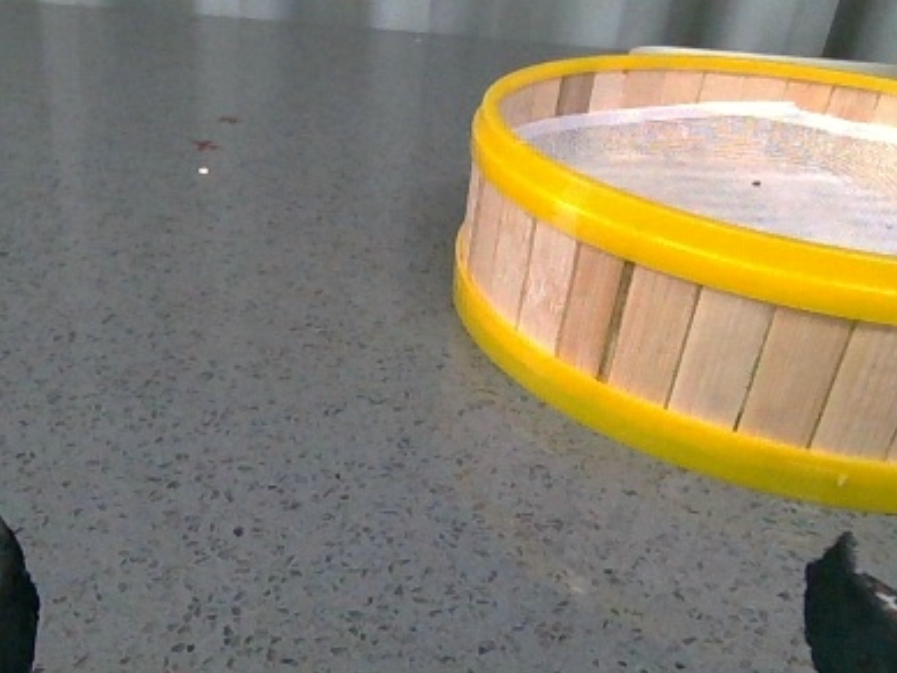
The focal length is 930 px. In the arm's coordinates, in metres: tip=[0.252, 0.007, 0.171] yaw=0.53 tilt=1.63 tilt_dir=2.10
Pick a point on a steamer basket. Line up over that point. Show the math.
Steamer basket: pixel (747, 348)
Going straight down, the gripper lands: below the picture
Gap right in the picture: about 0.095 m
Gap up in the picture: about 0.125 m
Picture right, in the arm's axes = (cos(yaw), sin(yaw)) = (cos(0.53), sin(0.53)) = (0.863, 0.506)
Picture up, in the arm's axes = (-sin(yaw), cos(yaw)) = (-0.506, 0.863)
Move = gap right * picture right + gap up * picture up = 0.095 * (0.863, 0.506) + 0.125 * (-0.506, 0.863) = (0.019, 0.156) m
Goal = tip + move = (0.252, 0.007) + (0.019, 0.156) = (0.271, 0.163) m
Distance to move = sqrt(0.019^2 + 0.156^2) = 0.157 m
Lined up to begin with (within 0.02 m)? 0.157 >= 0.02, so no
